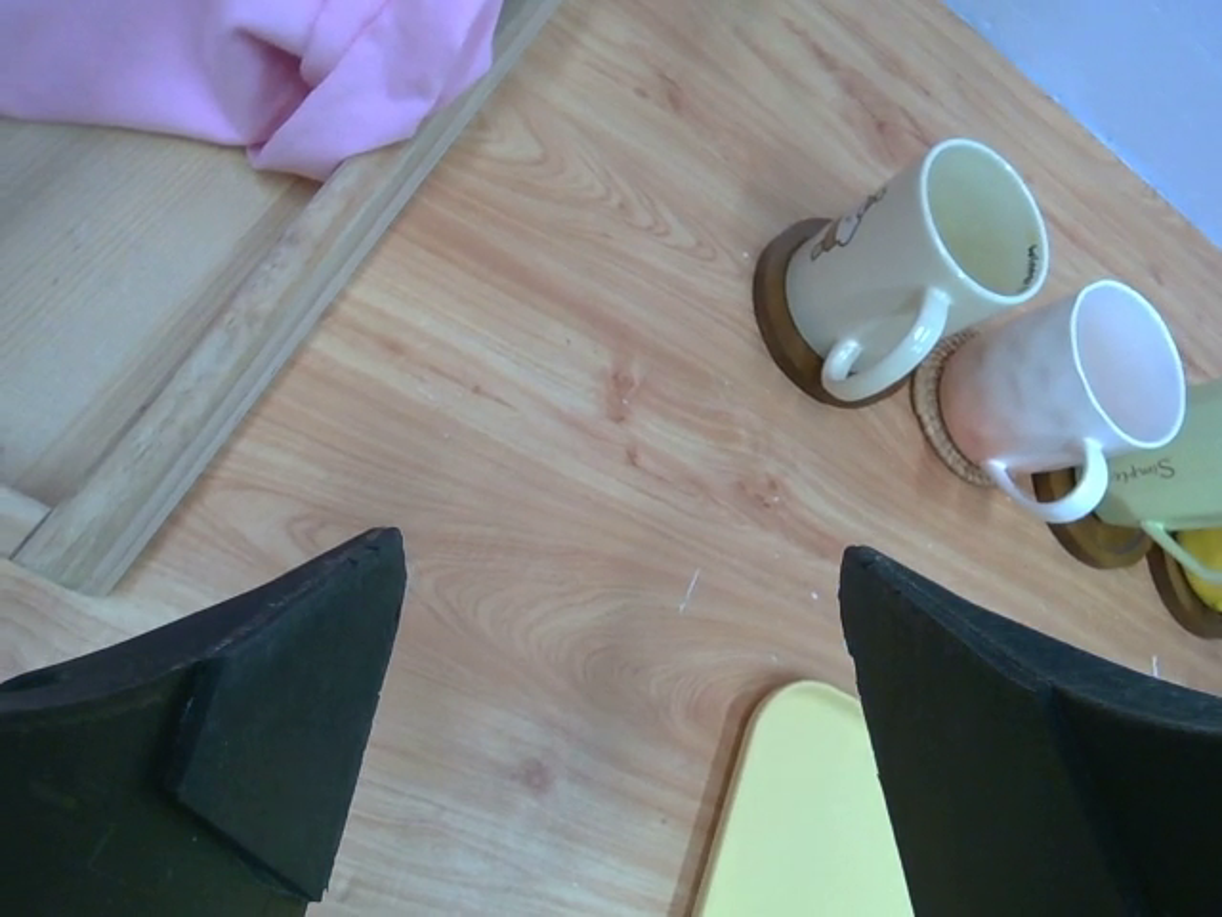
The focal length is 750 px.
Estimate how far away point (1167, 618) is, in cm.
49.2
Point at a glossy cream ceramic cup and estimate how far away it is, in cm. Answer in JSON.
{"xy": [898, 266], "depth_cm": 33.0}
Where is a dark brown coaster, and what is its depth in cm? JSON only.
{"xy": [787, 344], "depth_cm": 38.9}
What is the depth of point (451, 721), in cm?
28.3
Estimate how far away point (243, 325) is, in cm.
23.4
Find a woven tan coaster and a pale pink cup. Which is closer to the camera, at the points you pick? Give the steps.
Woven tan coaster: pixel (965, 467), depth ≈ 43.1 cm
Pale pink cup: pixel (1066, 386), depth ≈ 35.5 cm
Compare the depths: 35.5 < 43.1
Closer to the camera: pale pink cup
